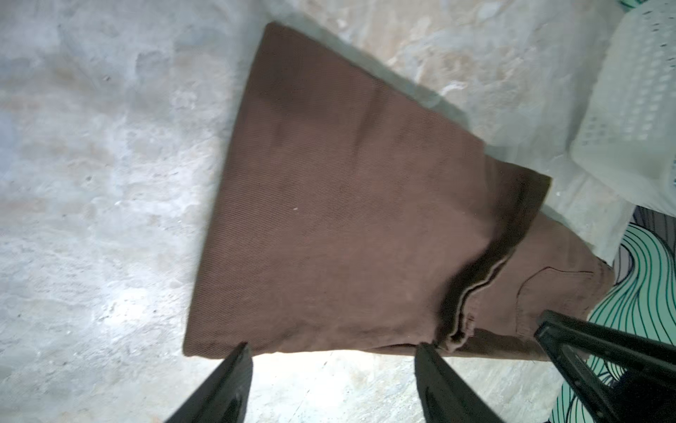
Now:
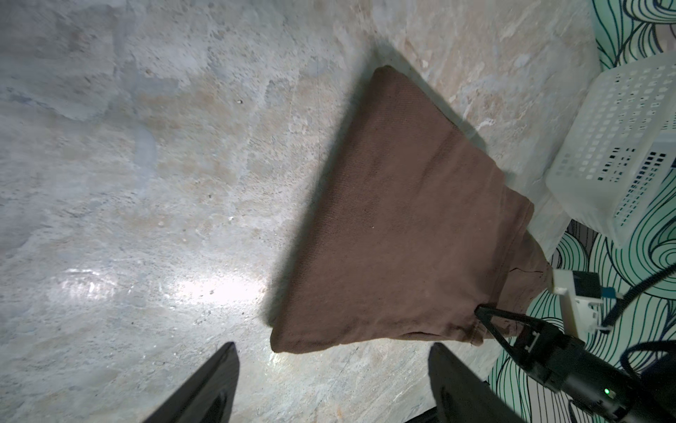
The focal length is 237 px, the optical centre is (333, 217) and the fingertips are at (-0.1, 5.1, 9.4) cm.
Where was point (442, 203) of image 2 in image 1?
[394, 179]
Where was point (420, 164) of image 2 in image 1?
[346, 131]
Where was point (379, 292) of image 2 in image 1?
[332, 291]
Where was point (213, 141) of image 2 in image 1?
[82, 120]
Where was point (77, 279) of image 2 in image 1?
out of view
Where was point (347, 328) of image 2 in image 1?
[287, 333]
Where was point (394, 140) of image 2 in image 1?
[296, 103]
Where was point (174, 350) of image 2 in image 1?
[75, 350]
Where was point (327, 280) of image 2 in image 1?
[243, 271]
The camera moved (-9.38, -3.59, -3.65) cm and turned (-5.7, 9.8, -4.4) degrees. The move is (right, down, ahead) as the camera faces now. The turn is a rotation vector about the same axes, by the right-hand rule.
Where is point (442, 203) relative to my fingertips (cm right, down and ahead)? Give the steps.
In image 1: (394, 179)
Lens distortion: small
Without the rotation = (394, 179) rotated by (5.7, -9.8, 4.4) degrees = (357, 159)
Parallax in x = 357 - 442 = -85 px
Pixels from centre = 357 - 333 = 24 px
Depth = (focal length × move right - pixels from centre × move ahead) / parallax = (237 × (-9.38) - 24 × (-3.65)) / (-85) = (-2223.06 - (-87.6)) / (-85) = -2135.46 / (-85) = 25.1 cm
Right of the camera = (x - centre x) × depth / focal length = (442 - 333) × 25.1 / 237 = 11.5 cm
Down from the camera = (y - centre y) × depth / focal length = (203 - 217) × 25.1 / 237 = -1.5 cm
Offset = (right, down, depth) - fingertips = (11.5, -1.5, 25.1) - (-0.1, 5.1, 9.4) = (11.6, -6.6, 15.7) cm
Between the fingers? no
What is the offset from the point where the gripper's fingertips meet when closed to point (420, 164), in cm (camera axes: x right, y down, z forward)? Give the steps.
In image 1: (346, 131)
Lens distortion: small
Without the rotation = (346, 131) rotated by (5.7, -9.8, 4.4) degrees = (313, 103)
Parallax in x = 313 - 420 = -107 px
Pixels from centre = 313 - 333 = -20 px
Depth = (focal length × move right - pixels from centre × move ahead) / parallax = (237 × (-9.38) - (-20) × (-3.65)) / (-107) = (-2223.06 - 73) / (-107) = -2296.06 / (-107) = 21.5 cm
Right of the camera ≈ 7.9 cm
Down from the camera ≈ -4.5 cm
Offset = (right, down, depth) - fingertips = (7.9, -4.5, 21.5) - (-0.1, 5.1, 9.4) = (8.0, -9.6, 12.1) cm
Between the fingers? no
